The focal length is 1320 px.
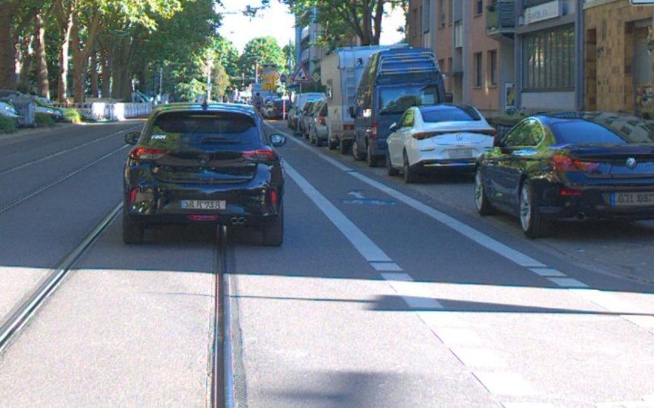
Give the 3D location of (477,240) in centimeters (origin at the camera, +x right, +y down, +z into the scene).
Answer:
(170, 39, 1517)

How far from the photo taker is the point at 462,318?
9.51 meters

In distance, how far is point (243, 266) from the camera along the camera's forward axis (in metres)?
12.2

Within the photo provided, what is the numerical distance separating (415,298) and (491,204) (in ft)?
26.2

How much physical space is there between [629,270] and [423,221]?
4.73 metres

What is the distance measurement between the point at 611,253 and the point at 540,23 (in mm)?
31326

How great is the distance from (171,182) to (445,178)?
541 inches

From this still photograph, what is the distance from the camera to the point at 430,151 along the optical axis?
24996 millimetres

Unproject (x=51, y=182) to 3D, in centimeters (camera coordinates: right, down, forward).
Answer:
(-500, -38, 2371)

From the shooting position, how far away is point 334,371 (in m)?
7.59

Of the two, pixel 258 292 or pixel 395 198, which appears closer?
pixel 258 292

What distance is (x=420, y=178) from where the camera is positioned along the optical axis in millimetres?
25675

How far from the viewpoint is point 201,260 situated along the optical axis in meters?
12.5

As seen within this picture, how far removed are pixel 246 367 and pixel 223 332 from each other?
1.26 m

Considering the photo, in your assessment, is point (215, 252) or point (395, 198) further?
point (395, 198)

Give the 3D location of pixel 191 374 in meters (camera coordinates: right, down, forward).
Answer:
(-0.76, 0.90, 7.40)

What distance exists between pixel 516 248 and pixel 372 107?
17.7 metres

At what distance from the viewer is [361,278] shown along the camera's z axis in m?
11.5

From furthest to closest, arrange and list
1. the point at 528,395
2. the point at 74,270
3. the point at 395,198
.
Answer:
the point at 395,198
the point at 74,270
the point at 528,395

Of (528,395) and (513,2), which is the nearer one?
(528,395)

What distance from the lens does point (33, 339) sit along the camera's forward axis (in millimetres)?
8367

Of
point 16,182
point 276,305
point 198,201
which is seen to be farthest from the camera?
point 16,182

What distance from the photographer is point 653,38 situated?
3327cm
